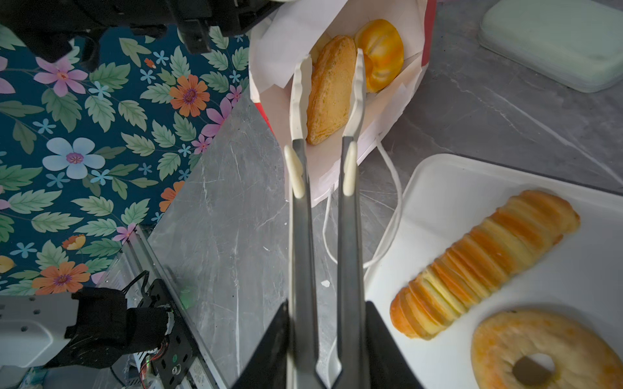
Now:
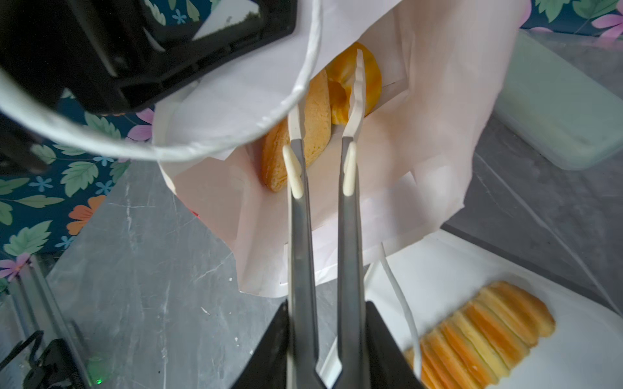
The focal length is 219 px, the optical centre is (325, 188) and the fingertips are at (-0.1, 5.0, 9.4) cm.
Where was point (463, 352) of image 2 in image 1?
[488, 243]
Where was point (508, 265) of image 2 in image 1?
[533, 179]
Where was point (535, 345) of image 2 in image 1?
[561, 237]
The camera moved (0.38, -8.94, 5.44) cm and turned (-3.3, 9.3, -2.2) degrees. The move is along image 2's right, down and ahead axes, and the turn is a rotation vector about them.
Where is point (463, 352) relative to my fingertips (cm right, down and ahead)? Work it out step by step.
Same point in image 1: (488, 243)
Lens distortion: small
Corrected for the turn = (488, 243) rotated by (3.3, -9.3, 2.2) degrees = (435, 230)
Disparity in y = 230 − 352 = -122 px
Pixels from centre = 230 − 188 = 42 px
Depth = (focal length × move down − pixels from centre × move ahead) / disparity = (219 × (-8.94) − 42 × 5.44) / (-122) = (-1957.86 − 228.48) / (-122) = -2186.34 / (-122) = 17.9 cm
Right of the camera ≈ 11.2 cm
Down from the camera ≈ 12.6 cm
Offset = (right, down, depth) − fingertips = (11.2, 12.6, 17.9) − (-0.1, 5.0, 9.4) = (11.3, 7.6, 8.5) cm
Between the fingers? no
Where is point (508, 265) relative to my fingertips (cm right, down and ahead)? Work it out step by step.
Same point in image 1: (533, 179)
Lens distortion: small
Corrected for the turn = (533, 179) rotated by (3.3, -9.3, 2.2) degrees = (475, 175)
Disparity in y = 175 − 265 = -90 px
Pixels from centre = 175 − 188 = -13 px
Depth = (focal length × move down − pixels from centre × move ahead) / disparity = (219 × (-8.94) − (-13) × 5.44) / (-90) = (-1957.86 − (-70.72)) / (-90) = -1887.14 / (-90) = 21.0 cm
Right of the camera ≈ 17.5 cm
Down from the camera ≈ 7.0 cm
Offset = (right, down, depth) − fingertips = (17.5, 7.0, 21.0) − (-0.1, 5.0, 9.4) = (17.6, 2.0, 11.6) cm
Between the fingers? no
